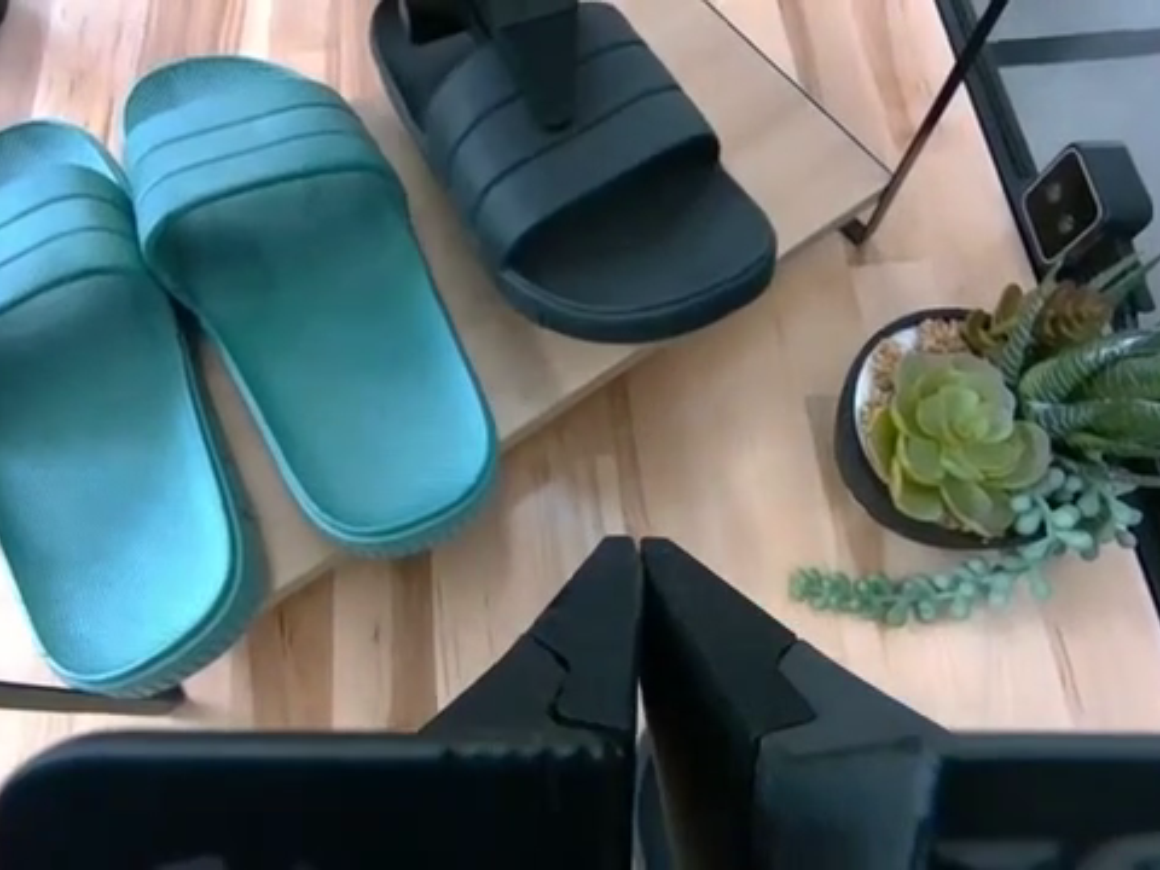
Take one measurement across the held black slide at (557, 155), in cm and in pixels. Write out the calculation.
Actual span ≈ 9.0 cm
Edge pixels: (462, 216), (675, 82)
Span in the image = √((675 − 462)² + (216 − 82)²) = 252 px
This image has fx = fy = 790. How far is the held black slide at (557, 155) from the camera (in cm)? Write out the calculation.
Depth = focal length × actual span / span in the image = 790 × 9.0 / 252 = 28.2 cm
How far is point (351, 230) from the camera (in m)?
0.31
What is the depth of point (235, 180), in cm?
28.9
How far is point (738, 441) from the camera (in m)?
0.37
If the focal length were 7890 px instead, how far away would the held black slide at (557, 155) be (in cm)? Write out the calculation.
Depth = focal length × actual span / span in the image = 7890 × 9.0 / 252 = 281.8 cm
